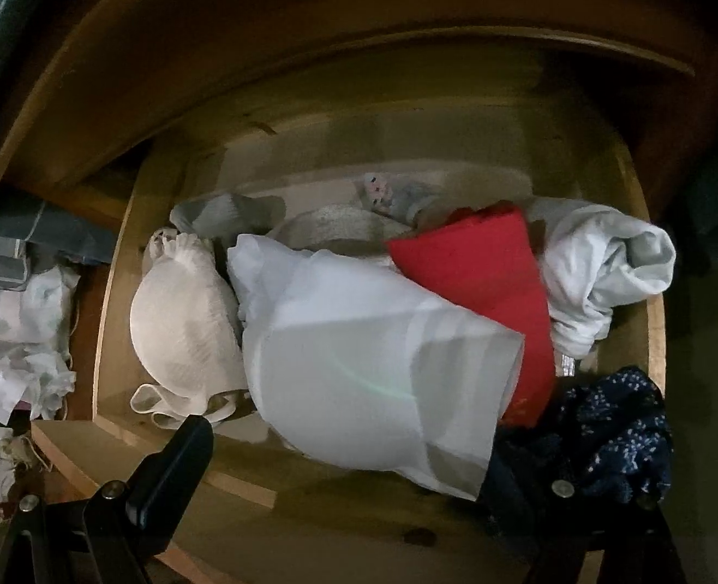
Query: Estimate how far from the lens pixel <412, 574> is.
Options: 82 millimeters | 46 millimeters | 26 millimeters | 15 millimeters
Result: 82 millimeters
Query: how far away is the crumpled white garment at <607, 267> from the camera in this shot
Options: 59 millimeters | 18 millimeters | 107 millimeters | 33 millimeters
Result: 107 millimeters
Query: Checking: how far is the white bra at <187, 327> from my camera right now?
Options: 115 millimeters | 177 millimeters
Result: 177 millimeters
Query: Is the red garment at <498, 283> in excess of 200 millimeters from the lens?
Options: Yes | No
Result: No
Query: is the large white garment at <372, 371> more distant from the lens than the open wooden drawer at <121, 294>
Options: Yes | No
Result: No
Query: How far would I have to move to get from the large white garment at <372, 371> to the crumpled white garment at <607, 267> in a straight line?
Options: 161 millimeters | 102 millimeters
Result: 102 millimeters
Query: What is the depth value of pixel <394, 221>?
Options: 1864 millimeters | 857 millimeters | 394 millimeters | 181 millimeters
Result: 181 millimeters
